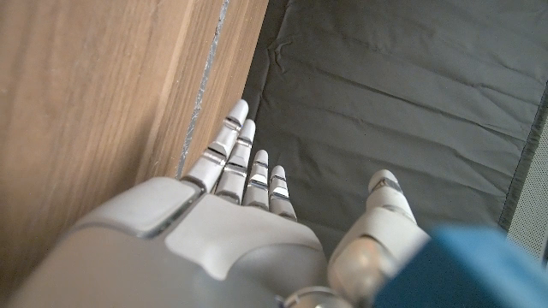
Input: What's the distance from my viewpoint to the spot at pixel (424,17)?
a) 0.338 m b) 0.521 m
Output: b
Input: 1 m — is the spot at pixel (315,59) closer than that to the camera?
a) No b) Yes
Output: b
